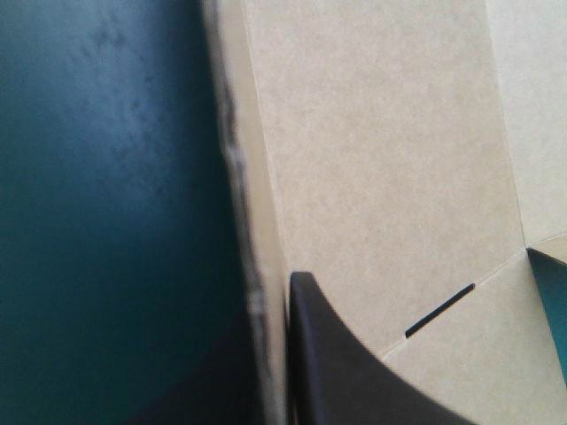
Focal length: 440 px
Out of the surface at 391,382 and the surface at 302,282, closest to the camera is the surface at 391,382.
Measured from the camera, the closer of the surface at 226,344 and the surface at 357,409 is the surface at 357,409.
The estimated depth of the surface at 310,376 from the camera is 7.1 centimetres.
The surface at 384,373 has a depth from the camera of 7.2 centimetres.
